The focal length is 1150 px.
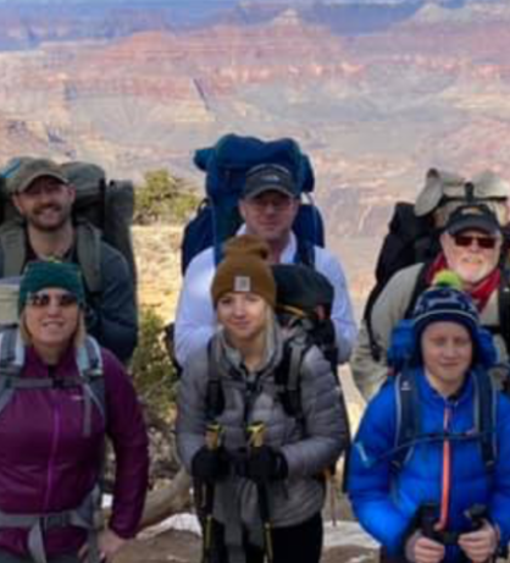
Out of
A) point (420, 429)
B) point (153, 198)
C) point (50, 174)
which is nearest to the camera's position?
point (420, 429)

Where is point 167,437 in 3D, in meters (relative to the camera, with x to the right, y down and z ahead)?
(-0.82, 1.49, 11.14)

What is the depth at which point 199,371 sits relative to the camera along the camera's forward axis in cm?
417

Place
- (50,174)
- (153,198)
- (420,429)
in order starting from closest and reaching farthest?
1. (420,429)
2. (50,174)
3. (153,198)

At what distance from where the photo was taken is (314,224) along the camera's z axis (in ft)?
16.5

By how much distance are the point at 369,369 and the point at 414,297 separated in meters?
0.35

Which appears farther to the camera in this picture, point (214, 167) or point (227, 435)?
point (214, 167)

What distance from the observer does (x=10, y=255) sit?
466cm

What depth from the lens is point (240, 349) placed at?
4131 mm

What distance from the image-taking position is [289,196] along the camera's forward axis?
4.72 meters

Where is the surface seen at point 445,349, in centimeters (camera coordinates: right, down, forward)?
(62, 22, 372)

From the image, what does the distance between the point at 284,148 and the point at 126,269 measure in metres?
0.86

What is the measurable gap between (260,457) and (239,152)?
1.52m

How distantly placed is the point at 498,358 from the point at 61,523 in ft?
5.39

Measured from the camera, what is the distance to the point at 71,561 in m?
4.28

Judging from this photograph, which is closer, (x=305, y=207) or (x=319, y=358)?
(x=319, y=358)

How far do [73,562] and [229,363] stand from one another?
0.93 m

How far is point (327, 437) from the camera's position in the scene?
4.11 m

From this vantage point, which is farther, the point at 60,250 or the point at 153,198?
the point at 153,198

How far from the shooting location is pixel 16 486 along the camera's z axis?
4.10 m

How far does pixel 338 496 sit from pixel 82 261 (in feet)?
17.2

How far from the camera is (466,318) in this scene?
374 cm

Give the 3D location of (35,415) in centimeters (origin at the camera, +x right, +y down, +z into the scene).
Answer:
(-74, 46, 402)
